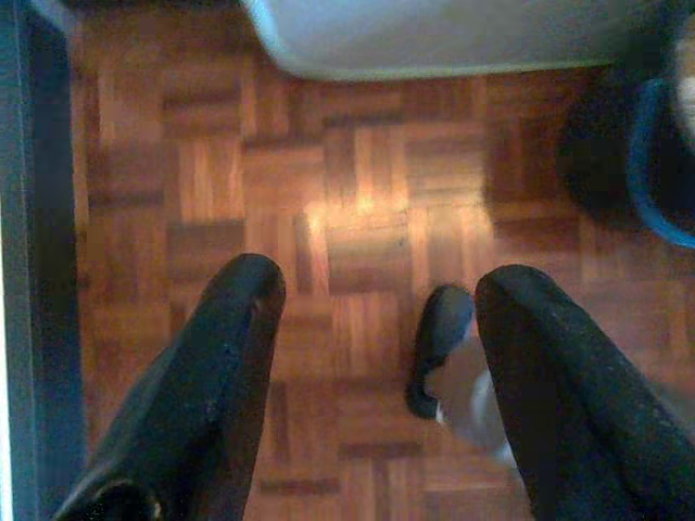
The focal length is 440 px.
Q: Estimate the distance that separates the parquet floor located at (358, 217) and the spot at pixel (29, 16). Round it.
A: around 52 centimeters
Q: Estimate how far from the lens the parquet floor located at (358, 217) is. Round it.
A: around 65 centimeters
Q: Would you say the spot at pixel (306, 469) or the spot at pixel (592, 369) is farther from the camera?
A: the spot at pixel (306, 469)
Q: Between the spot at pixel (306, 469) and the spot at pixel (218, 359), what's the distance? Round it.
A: around 65 centimeters
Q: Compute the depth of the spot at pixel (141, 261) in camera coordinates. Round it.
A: around 66 centimeters
